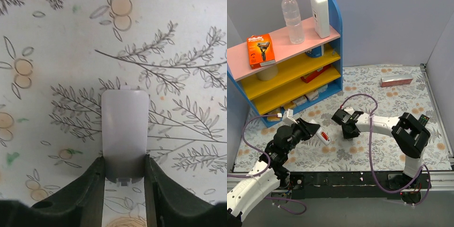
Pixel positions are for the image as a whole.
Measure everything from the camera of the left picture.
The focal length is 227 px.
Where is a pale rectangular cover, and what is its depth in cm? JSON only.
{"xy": [124, 122], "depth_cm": 13.3}
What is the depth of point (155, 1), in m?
0.110
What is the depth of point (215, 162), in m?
0.156
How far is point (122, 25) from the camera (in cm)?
11.4
